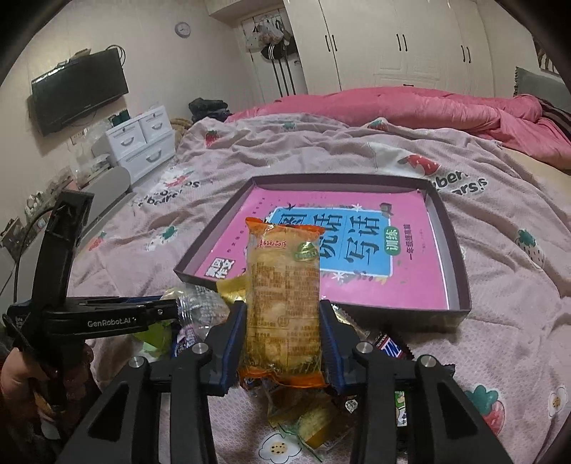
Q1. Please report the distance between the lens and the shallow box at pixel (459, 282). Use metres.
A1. 0.155 metres

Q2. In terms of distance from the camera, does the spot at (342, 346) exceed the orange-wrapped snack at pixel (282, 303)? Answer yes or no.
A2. no

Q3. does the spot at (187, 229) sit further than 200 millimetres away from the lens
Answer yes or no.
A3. yes

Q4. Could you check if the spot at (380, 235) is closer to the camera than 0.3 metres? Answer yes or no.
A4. yes

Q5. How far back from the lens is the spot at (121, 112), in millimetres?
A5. 973 millimetres

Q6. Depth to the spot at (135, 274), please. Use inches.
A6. 11.2 inches

